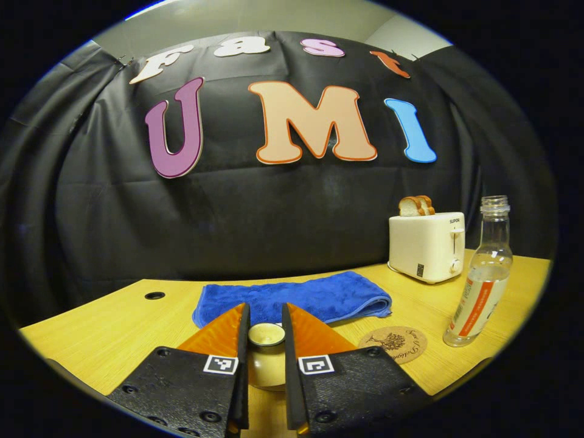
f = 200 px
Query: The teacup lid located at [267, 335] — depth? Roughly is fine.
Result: 0.11 m
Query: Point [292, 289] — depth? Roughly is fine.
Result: 0.33 m
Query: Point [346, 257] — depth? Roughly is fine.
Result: 0.53 m
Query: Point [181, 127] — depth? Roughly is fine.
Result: 0.44 m
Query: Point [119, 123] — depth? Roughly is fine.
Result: 0.41 m
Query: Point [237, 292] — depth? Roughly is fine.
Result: 0.33 m
